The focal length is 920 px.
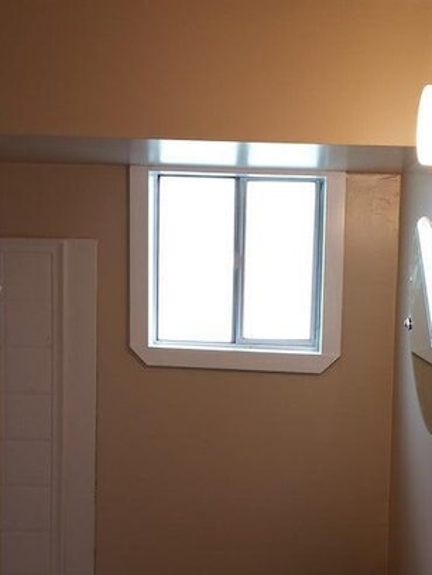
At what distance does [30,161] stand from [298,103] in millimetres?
955

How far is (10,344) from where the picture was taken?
3178 mm

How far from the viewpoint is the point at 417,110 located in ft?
8.97

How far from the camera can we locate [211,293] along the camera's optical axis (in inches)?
132

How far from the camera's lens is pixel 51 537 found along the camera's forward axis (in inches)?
124

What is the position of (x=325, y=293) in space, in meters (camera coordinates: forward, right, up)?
(3.13, 0.37, -0.02)

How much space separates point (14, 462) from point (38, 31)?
1.41 metres

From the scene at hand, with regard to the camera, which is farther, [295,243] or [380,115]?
[295,243]

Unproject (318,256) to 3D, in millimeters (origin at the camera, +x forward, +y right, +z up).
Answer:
(3294, 362, 106)

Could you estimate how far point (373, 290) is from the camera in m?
3.13

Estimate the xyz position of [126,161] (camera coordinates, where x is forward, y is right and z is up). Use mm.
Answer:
(3126, -296, 409)

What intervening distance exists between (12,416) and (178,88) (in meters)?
1.26

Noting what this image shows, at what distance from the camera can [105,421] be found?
10.4ft

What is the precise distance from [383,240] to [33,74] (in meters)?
1.24

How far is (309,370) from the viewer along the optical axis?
3119 millimetres

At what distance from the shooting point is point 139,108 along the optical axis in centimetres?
274

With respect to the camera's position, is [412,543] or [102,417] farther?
[102,417]

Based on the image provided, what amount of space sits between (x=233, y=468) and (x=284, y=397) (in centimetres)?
30

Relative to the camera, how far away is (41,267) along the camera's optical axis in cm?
316

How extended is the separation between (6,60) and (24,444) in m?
1.27
